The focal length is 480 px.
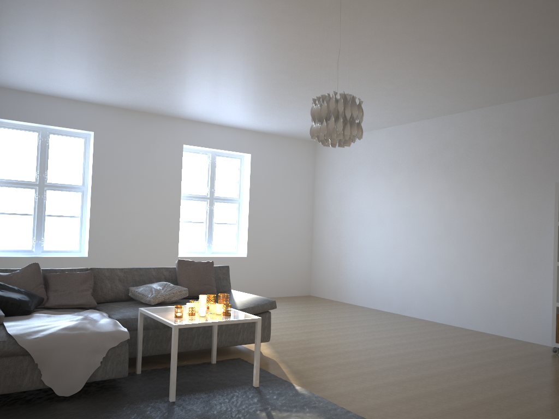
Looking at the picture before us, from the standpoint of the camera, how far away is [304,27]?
3895 millimetres

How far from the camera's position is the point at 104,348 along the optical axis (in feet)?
10.6

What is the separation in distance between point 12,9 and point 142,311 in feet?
8.39

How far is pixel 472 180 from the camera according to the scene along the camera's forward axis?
20.2 ft

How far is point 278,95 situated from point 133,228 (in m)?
2.85

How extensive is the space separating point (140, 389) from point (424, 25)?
3.44m

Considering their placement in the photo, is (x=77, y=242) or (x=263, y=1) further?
(x=77, y=242)

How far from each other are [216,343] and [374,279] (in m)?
3.82

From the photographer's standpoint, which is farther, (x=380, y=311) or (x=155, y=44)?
(x=380, y=311)

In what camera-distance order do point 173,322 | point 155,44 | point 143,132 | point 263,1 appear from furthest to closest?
point 143,132 → point 155,44 → point 263,1 → point 173,322

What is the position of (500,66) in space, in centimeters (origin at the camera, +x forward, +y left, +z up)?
(461, -211, 143)

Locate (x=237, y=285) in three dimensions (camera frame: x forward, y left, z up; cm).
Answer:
(791, 69, -111)

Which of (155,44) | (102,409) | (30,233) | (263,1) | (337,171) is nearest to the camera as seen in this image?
(102,409)

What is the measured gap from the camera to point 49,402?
3.06 meters

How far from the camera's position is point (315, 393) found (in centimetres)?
345

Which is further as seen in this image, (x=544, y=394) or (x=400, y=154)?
(x=400, y=154)

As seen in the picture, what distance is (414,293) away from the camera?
6.83 metres

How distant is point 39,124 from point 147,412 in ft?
15.4

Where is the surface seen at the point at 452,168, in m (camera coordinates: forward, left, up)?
(6.42, -2.29, 0.64)

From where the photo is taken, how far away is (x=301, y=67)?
191 inches

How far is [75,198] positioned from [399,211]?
4.64 metres

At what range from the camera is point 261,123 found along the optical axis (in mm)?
7429

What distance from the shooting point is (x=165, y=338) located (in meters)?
3.97
